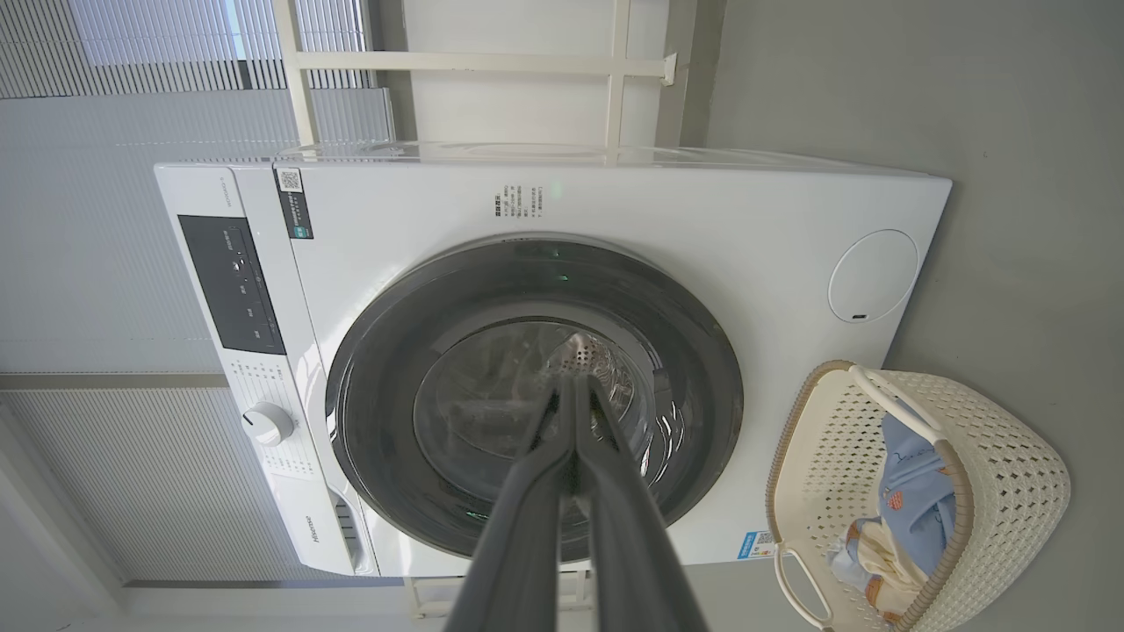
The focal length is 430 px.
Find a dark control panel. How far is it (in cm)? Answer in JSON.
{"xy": [232, 284], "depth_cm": 42.4}
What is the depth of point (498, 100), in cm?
110.7
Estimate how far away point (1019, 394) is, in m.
0.382
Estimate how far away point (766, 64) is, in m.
0.801
